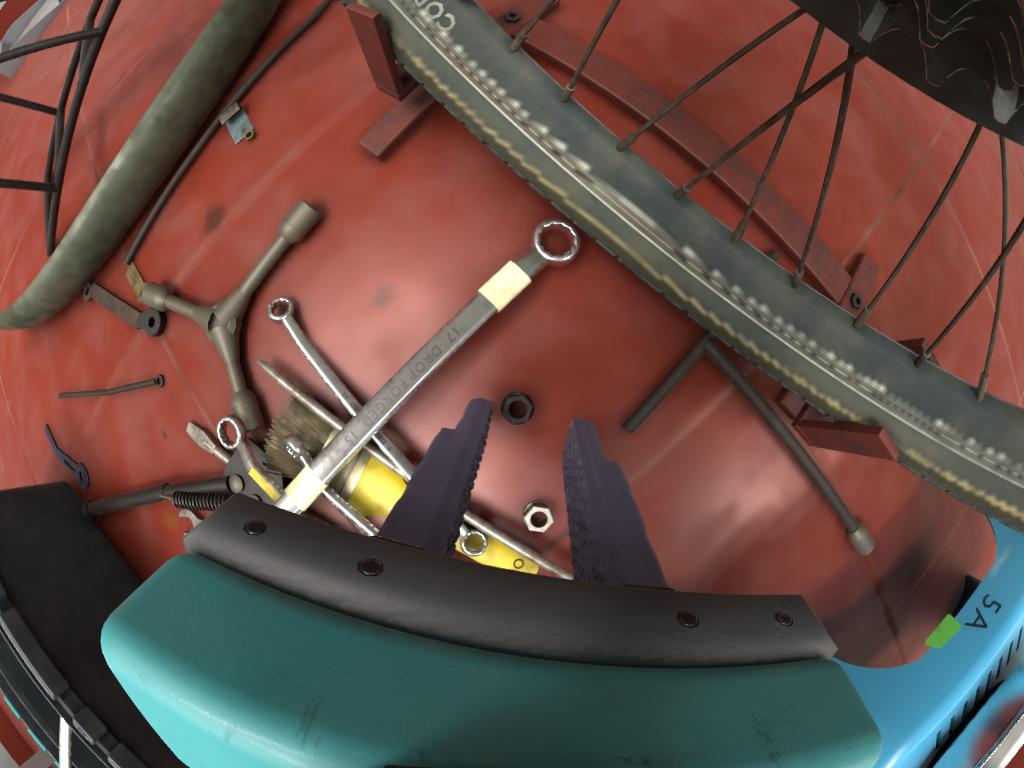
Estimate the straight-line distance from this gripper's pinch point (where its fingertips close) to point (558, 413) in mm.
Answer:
33

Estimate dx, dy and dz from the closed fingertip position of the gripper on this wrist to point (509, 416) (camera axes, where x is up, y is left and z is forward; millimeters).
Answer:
(6, 9, 18)

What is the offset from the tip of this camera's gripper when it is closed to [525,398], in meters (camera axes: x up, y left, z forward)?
(0.016, 0.001, 0.018)

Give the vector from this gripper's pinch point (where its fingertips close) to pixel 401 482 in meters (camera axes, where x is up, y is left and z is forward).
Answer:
(-0.031, 0.069, 0.020)

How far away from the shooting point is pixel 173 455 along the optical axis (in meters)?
0.239

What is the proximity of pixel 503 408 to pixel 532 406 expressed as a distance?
15 millimetres

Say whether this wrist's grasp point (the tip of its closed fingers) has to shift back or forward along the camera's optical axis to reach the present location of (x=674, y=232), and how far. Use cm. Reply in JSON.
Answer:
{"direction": "back", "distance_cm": 3.4}

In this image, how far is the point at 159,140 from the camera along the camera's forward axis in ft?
0.636

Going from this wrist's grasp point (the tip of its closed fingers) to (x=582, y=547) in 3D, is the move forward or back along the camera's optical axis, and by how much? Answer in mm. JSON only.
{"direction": "back", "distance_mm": 86}

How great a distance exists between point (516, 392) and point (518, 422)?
0.017 metres

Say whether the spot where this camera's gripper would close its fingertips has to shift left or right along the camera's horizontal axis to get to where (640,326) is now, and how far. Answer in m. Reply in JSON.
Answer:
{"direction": "right", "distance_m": 0.065}

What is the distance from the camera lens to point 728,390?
0.232m

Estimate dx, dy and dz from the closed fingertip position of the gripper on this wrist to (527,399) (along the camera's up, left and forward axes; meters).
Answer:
(0.015, 0.000, 0.018)

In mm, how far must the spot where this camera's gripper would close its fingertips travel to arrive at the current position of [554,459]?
37

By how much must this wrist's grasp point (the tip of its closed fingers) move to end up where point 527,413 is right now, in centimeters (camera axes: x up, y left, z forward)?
(0.8, 0.0, 1.8)

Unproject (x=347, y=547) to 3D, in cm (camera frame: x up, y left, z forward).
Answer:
(-3.0, 3.0, 7.0)

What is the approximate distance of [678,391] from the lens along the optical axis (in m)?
0.232

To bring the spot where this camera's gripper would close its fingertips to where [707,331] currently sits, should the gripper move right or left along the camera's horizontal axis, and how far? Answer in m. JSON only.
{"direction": "right", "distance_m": 0.104}

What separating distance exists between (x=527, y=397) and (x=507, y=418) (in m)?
0.017

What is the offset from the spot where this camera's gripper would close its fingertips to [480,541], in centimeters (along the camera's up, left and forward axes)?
(-6.4, 2.6, 1.9)
